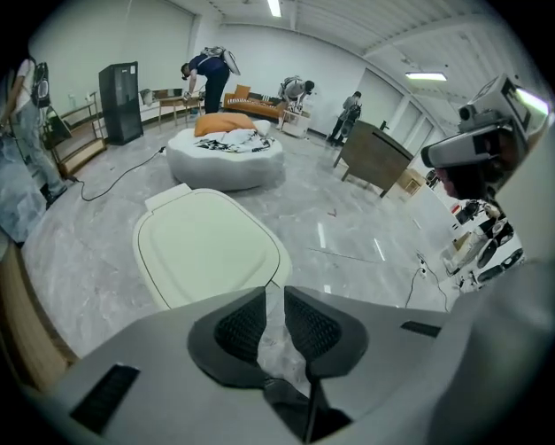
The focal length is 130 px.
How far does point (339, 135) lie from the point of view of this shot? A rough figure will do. 3287 millimetres
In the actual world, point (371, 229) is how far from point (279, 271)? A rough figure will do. 1219 millimetres
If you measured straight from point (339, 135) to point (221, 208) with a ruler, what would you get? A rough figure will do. 4390 millimetres
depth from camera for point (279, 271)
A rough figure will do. 200 millimetres
